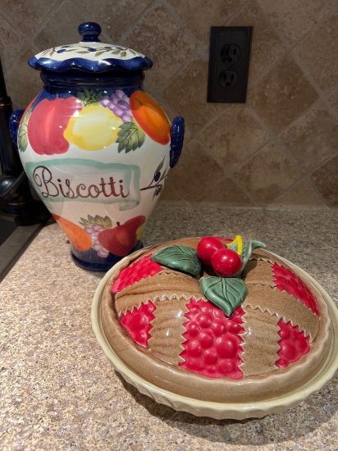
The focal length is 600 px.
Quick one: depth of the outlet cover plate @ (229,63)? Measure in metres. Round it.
0.95
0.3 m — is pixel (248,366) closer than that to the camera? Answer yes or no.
No
